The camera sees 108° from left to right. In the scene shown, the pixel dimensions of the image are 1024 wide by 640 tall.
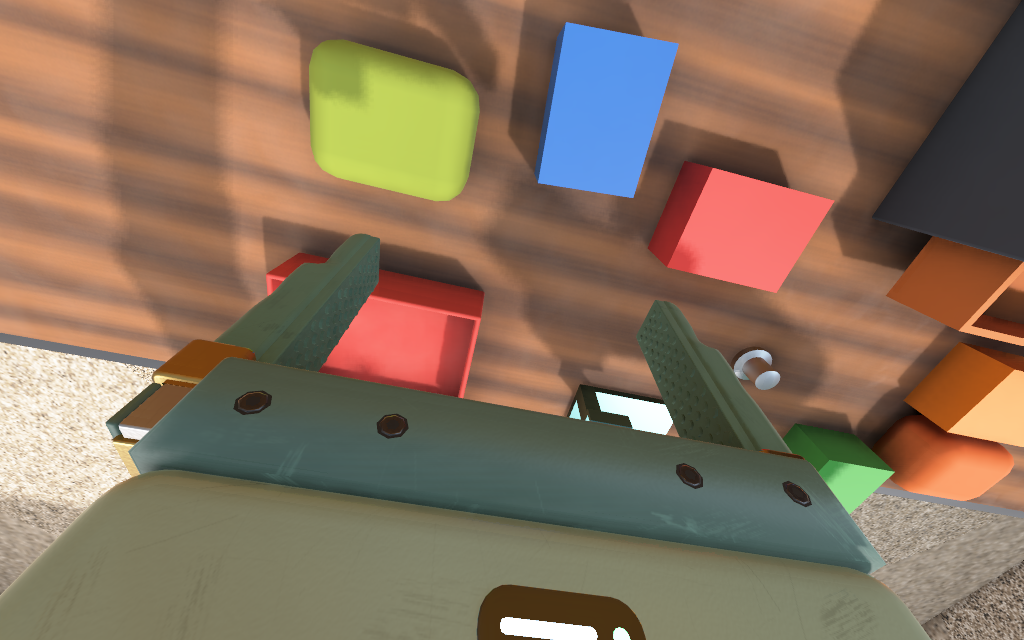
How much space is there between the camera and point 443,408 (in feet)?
0.208

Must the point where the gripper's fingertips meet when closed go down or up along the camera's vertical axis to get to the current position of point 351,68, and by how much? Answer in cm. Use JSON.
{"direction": "up", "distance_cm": 12.8}

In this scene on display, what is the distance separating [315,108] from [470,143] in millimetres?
92

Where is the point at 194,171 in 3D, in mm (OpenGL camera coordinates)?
(-242, 113, -283)

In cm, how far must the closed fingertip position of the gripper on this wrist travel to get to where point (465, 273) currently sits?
17.9

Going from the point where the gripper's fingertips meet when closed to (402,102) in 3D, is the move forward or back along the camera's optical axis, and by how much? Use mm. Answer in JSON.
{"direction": "forward", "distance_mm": 62}

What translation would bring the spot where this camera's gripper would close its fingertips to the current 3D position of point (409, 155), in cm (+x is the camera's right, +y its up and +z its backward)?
(-6.5, 8.9, -7.6)

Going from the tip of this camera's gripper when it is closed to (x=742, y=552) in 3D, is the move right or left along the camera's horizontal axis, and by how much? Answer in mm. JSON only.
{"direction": "right", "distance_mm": 33}

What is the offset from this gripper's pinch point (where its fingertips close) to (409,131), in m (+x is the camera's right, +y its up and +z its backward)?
(-0.063, 0.100, -0.069)

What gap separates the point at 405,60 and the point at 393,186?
70mm

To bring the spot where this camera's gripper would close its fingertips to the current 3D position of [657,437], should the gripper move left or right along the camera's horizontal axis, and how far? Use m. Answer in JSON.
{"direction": "right", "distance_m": 0.025}

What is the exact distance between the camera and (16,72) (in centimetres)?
25.3

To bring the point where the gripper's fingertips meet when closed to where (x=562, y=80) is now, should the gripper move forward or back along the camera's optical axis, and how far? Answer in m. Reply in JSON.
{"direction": "forward", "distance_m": 0.066}

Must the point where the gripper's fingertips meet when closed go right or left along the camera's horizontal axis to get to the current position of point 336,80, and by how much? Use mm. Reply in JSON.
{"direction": "left", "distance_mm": 101}

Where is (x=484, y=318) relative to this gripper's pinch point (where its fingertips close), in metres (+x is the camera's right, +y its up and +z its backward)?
(-0.028, -0.011, -0.193)

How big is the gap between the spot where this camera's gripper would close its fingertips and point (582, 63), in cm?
15.4

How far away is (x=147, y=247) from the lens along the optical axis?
31.2cm

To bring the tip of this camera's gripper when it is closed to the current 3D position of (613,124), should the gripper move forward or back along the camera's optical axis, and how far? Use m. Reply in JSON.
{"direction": "forward", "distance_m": 0.077}

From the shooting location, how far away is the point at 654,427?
15.77 inches

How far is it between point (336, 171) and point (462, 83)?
0.313 feet
